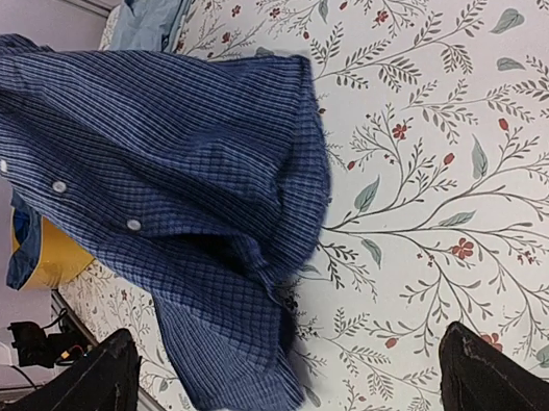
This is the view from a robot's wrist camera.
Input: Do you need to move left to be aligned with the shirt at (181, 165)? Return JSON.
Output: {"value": true}
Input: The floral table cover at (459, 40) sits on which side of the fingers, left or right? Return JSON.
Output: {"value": "right"}
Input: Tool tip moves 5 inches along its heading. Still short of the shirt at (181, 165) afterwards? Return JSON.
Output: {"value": true}
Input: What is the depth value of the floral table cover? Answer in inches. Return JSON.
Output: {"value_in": 10.0}
